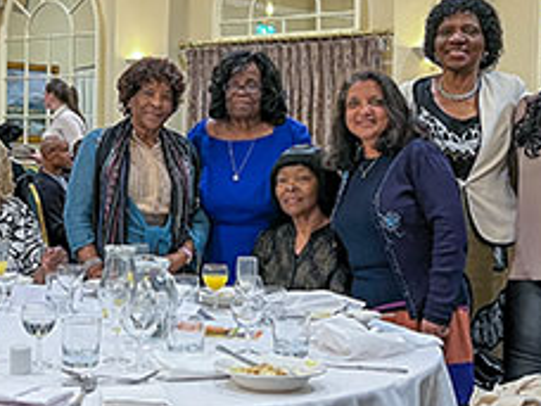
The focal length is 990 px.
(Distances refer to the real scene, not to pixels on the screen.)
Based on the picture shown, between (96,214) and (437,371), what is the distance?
5.41 feet

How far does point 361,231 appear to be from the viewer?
3.26 metres

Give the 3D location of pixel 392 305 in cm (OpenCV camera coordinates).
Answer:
(37, 32, 322)

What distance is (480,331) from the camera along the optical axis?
3727 millimetres

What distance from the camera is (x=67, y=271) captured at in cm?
265

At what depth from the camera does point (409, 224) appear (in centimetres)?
321

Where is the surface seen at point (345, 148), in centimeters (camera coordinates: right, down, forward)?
(24, -18, 337)

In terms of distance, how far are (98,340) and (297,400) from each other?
44 centimetres

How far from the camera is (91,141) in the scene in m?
3.80

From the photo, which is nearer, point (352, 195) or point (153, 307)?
point (153, 307)

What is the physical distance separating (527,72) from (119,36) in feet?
13.9

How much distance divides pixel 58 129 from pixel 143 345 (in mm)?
6565

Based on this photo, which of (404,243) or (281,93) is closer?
(404,243)

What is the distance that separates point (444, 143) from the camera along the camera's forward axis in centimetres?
363

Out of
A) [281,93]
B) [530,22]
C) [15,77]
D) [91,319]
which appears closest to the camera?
[91,319]

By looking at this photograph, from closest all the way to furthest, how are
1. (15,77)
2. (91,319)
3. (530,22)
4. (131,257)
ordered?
1. (91,319)
2. (131,257)
3. (530,22)
4. (15,77)

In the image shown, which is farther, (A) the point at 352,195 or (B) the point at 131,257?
(A) the point at 352,195

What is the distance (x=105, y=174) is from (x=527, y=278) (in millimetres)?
1525

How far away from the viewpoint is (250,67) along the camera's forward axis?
12.3 feet

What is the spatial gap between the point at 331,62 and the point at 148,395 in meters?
7.46

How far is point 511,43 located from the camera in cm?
832

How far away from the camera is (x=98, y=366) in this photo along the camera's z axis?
2.15 meters

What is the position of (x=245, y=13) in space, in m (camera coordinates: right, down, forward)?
(-0.26, -1.91, 9.97)
